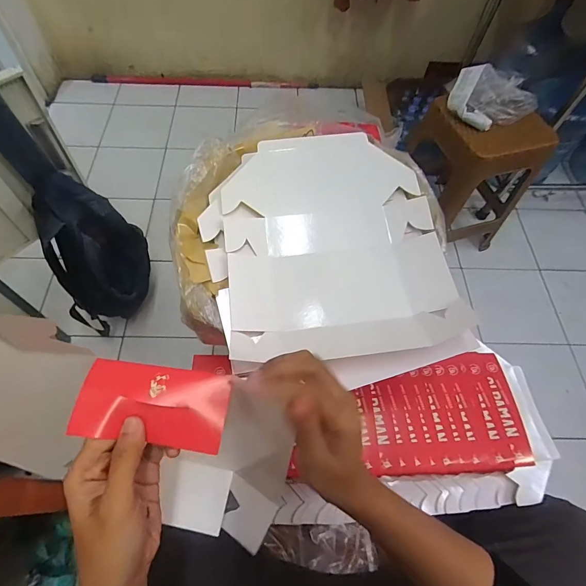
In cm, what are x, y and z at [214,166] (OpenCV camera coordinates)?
(-11.6, -18.4, 51.8)

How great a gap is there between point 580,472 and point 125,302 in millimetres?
1398

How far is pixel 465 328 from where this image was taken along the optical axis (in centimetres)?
41.6

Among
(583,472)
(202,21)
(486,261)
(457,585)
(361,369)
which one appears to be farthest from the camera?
(202,21)

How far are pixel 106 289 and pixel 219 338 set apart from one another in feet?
2.030

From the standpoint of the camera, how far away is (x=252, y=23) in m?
1.656

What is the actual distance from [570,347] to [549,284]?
0.462 meters

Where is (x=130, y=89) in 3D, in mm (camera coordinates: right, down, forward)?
(-755, -941, 1623)

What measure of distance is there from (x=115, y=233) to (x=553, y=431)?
1.387 m

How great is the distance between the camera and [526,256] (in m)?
1.331

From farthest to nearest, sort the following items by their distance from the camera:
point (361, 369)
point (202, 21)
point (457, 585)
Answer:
point (202, 21) > point (361, 369) > point (457, 585)

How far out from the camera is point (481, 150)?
1.004m

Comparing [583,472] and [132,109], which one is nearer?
[583,472]

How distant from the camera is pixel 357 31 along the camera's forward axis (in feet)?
5.480

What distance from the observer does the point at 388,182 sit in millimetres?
520

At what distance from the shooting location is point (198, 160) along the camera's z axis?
50.4 cm

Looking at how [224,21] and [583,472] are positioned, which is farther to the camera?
[224,21]

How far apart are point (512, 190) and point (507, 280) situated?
360mm

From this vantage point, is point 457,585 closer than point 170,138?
Yes

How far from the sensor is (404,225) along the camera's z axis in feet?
1.632

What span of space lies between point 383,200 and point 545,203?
4.408 ft

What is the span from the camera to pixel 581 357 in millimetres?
1116

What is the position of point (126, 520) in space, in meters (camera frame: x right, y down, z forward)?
(-0.108, 0.147, 0.223)
